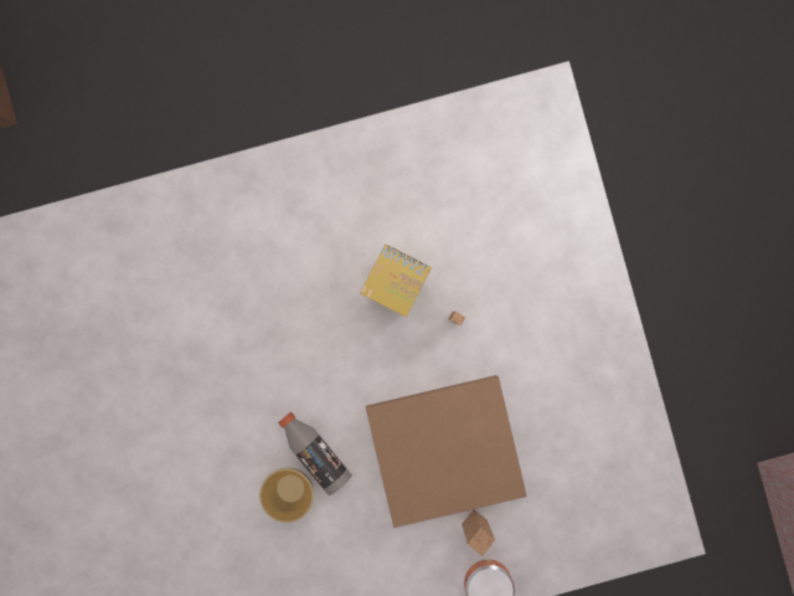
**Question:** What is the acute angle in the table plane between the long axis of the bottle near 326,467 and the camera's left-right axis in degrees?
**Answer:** around 51°

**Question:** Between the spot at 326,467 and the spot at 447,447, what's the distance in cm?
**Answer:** around 21 centimeters

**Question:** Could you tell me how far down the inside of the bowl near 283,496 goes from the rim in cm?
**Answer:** around 4 centimeters

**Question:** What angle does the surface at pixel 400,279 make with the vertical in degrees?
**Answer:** around 90°

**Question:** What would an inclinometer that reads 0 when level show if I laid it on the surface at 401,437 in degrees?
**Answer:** around 0°

